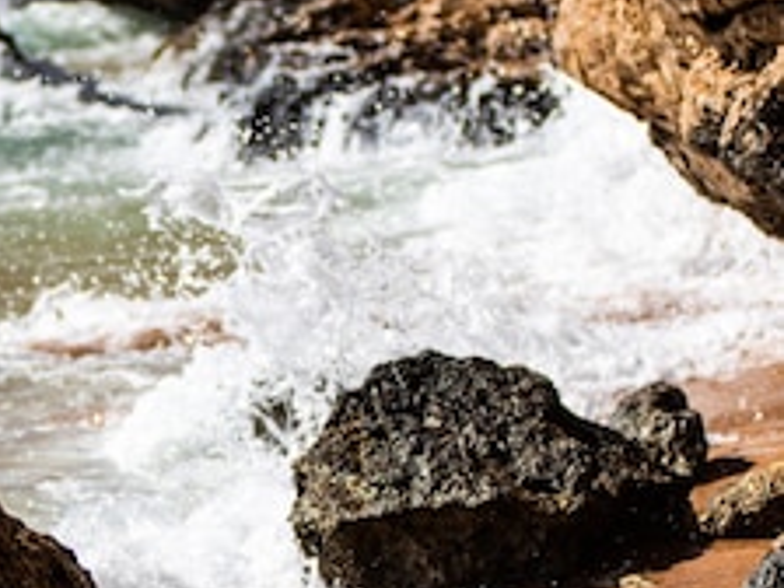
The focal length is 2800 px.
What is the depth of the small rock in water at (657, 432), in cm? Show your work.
Endpoints: (620, 396), (706, 468)
Physical span ≈ 24.6 cm
Span in the image = sqrt((706 - 620)^2 + (468 - 396)^2) = 112 px
Distance = focal length * physical span / span in the image = 2800 * 24.6 / 112 = 615.0 cm
